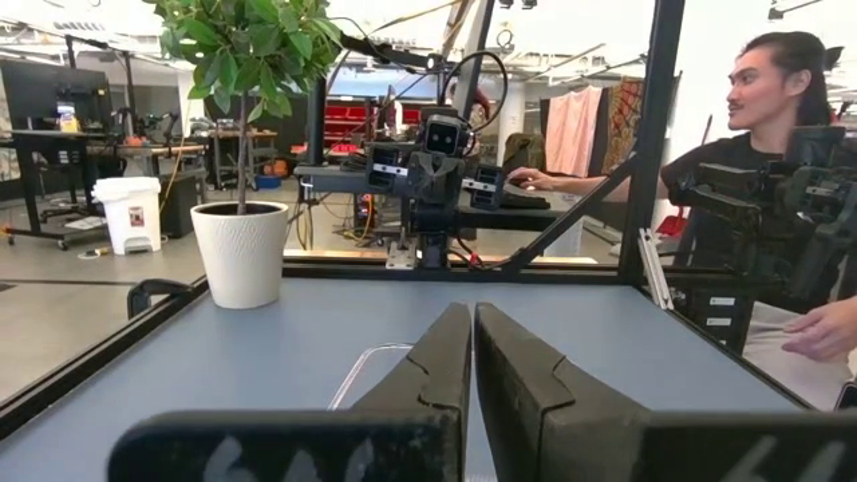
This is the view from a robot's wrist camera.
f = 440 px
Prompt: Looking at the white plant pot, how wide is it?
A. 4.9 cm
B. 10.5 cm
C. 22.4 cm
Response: B

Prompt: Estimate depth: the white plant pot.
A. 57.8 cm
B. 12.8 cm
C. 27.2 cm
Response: A

